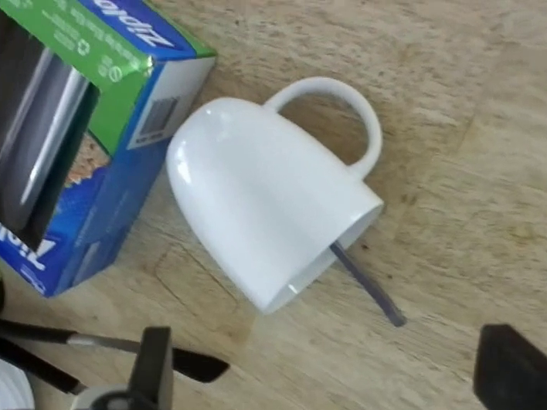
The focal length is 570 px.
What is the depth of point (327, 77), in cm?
34.5
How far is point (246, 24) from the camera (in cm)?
35.6
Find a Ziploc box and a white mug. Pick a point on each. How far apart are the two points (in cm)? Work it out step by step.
Ziploc box: pixel (140, 59), depth ≈ 31.3 cm
White mug: pixel (273, 199), depth ≈ 30.3 cm
Difference in the image plane ≈ 10.7 cm
Depth difference = 31.3 − 30.3 = 1.0 cm
Distance = √(difference in the image plane² + depth difference²) = √(10.7² + 1.0²) = 10.7 cm
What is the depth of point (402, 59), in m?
0.32
